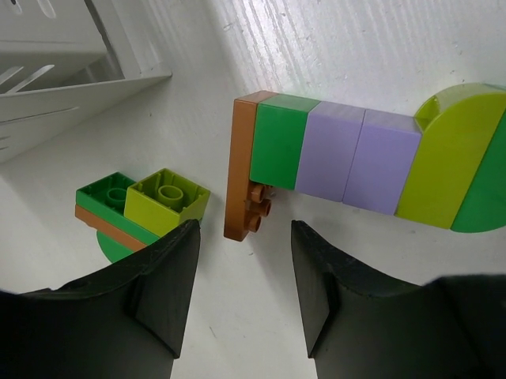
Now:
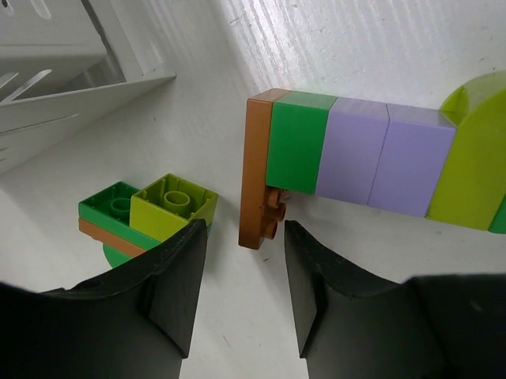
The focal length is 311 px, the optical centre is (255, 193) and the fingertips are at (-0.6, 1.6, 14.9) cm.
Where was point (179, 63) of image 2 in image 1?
[175, 63]
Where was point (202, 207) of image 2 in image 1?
[194, 202]
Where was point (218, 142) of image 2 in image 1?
[210, 140]
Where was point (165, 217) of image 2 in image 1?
[158, 210]
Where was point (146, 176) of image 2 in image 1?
[142, 169]
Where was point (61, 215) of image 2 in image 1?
[58, 204]
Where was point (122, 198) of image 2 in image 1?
[118, 188]
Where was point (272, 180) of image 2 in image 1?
[255, 176]
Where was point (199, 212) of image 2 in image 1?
[191, 207]
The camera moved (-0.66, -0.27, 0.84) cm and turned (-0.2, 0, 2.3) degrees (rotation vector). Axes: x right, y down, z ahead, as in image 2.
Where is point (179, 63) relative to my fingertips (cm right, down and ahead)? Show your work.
Same point in image 1: (175, 63)
Lens distortion: small
Without the rotation = (175, 63) rotated by (0.2, 0, -2.3) degrees = (170, 65)
Shift in x = 170 - 179 = -9 px, too small to triangulate
Estimated depth ≈ 14.5 cm
Right of the camera = (x - centre x) × depth / focal length = (179 - 255) × 14.5 / 311 = -3.5 cm
Down from the camera = (y - centre y) × depth / focal length = (63 - 193) × 14.5 / 311 = -6.1 cm
From the fingertips = (right, down, depth) - fingertips = (-3.5, -6.1, 14.5) - (-0.6, 1.6, 14.9) = (-2.9, -7.7, -0.4) cm
Would closing now pinch that exact spot? no
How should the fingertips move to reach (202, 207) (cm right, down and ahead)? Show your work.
Same point in image 1: (194, 202)
Lens distortion: small
Without the rotation = (194, 202) rotated by (0.2, 0, -2.3) degrees = (194, 203)
Shift in x = 194 - 202 = -8 px, too small to triangulate
Estimated depth ≈ 15.6 cm
Right of the camera = (x - centre x) × depth / focal length = (202 - 255) × 15.6 / 311 = -2.7 cm
Down from the camera = (y - centre y) × depth / focal length = (207 - 193) × 15.6 / 311 = 0.7 cm
From the fingertips = (right, down, depth) - fingertips = (-2.7, 0.7, 15.6) - (-0.6, 1.6, 14.9) = (-2.1, -0.9, 0.7) cm
Would closing now pinch that exact spot? maybe
